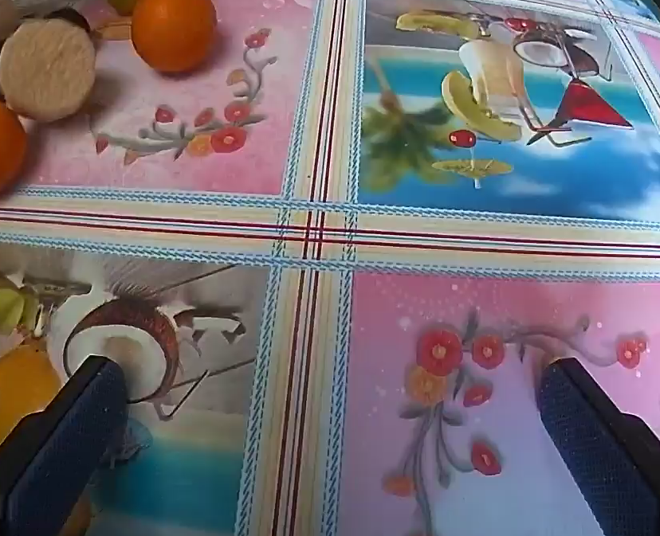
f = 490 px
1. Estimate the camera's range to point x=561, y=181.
14.6cm.
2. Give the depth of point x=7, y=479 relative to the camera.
6.1cm.
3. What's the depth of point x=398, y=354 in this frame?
11.8cm.
